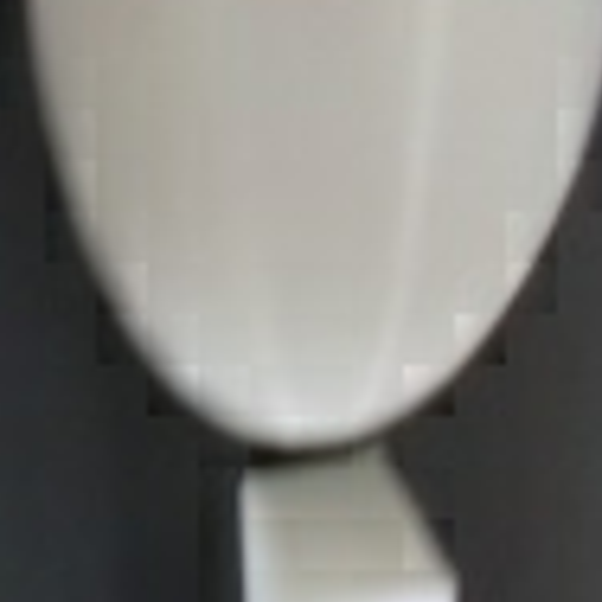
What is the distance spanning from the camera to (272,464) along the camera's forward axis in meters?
0.15

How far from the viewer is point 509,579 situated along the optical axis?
0.16 m

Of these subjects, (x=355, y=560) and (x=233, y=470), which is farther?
(x=233, y=470)

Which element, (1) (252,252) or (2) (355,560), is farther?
(2) (355,560)

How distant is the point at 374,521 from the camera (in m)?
0.13

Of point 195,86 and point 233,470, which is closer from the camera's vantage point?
point 195,86

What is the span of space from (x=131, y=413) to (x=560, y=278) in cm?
6.4

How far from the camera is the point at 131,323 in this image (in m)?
0.14

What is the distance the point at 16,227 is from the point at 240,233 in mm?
48

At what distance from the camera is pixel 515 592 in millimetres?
161

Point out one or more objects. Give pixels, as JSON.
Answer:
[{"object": "bulb", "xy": [329, 54]}]

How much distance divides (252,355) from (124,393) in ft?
0.14

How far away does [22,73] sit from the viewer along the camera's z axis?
13.4 cm

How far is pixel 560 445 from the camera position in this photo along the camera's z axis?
15.9cm

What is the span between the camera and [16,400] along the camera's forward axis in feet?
0.46

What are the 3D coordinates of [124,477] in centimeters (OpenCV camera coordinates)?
(-2.5, 1.4, 14.5)

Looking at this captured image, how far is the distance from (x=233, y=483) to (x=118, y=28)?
0.192ft

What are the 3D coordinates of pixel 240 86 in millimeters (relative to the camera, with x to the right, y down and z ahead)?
(-6, -12, 99)
